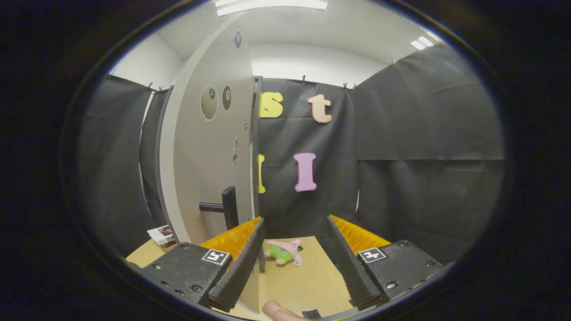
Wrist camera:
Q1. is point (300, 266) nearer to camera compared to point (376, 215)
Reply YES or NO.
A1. YES

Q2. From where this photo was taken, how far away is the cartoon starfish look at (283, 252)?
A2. 53.9 cm

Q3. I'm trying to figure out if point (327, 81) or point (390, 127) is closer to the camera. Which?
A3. Point (390, 127)

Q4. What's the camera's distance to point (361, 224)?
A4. 91.7 cm

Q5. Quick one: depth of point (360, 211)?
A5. 94.4 cm

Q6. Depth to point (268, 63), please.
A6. 100.0 cm

